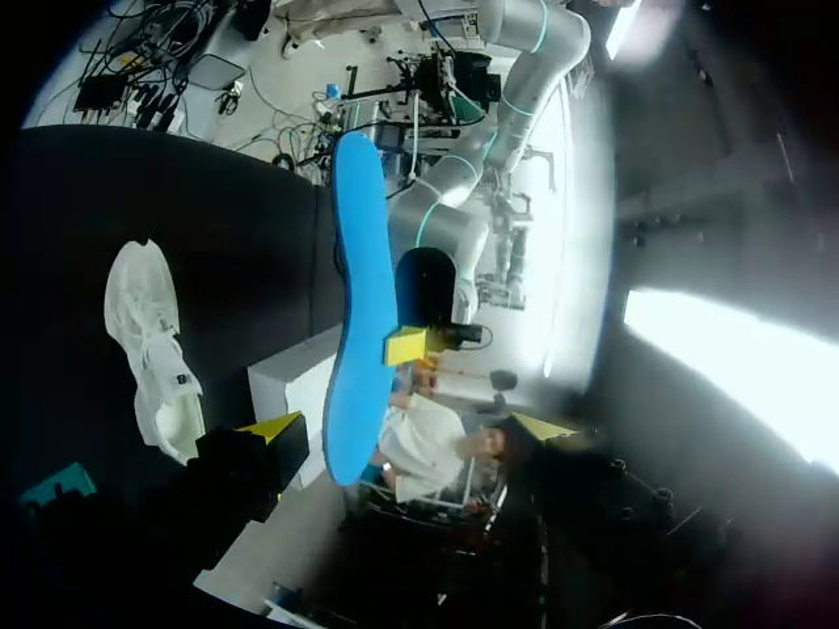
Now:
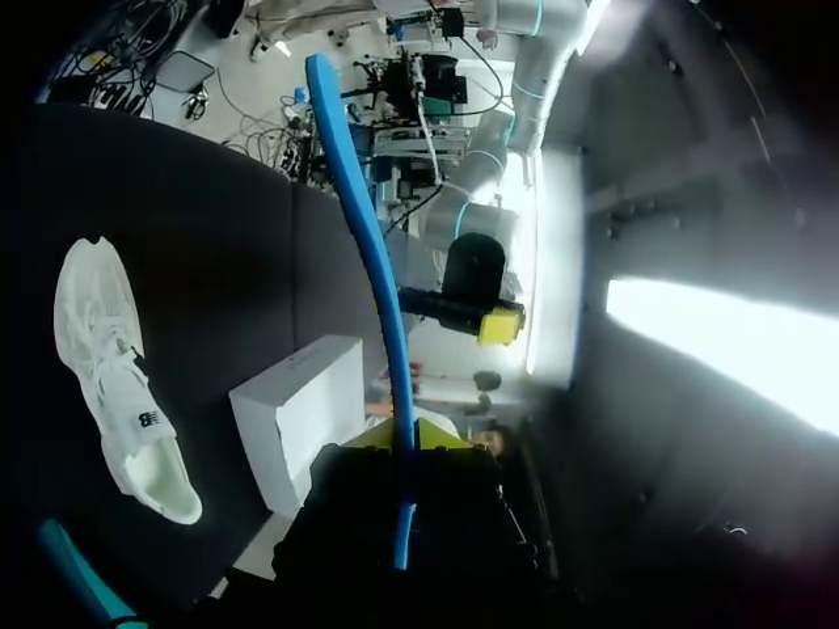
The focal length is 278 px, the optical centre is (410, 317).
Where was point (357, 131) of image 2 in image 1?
[386, 128]
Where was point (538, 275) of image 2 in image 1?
[564, 278]
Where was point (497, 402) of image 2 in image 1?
[511, 403]
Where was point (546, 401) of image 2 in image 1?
[560, 405]
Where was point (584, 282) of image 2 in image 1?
[609, 289]
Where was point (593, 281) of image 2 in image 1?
[616, 288]
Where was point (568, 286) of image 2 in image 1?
[592, 292]
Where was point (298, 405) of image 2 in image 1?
[305, 383]
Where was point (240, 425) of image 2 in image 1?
[255, 396]
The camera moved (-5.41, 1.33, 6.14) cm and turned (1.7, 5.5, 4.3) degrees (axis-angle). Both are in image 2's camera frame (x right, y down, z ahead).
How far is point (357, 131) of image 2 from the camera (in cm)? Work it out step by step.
In image 1: (386, 128)
Lens distortion: too large to triangulate
Depth ~ 160.4 cm
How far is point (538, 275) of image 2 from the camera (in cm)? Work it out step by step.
In image 1: (564, 278)
Lens distortion: too large to triangulate
Depth ~ 442.5 cm
